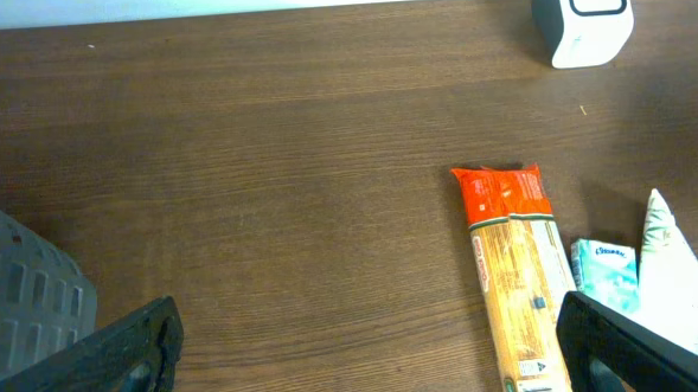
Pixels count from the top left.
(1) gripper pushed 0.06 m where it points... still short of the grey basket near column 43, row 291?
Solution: Yes.
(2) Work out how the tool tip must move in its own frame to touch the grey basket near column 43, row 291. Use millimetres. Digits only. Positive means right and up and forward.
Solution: (-216, -104, 121)
